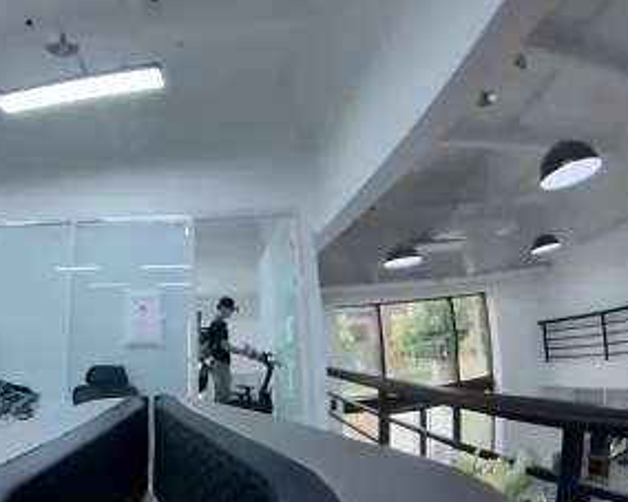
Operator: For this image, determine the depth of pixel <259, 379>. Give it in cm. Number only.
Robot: 441.9
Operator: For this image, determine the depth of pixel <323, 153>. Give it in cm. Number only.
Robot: 274.5
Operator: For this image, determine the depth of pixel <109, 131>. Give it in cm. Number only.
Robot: 264.2
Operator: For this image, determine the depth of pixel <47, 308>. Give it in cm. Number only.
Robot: 213.3
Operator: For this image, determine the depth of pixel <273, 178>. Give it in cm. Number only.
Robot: 306.5
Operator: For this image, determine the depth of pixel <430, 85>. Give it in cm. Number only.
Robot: 140.0
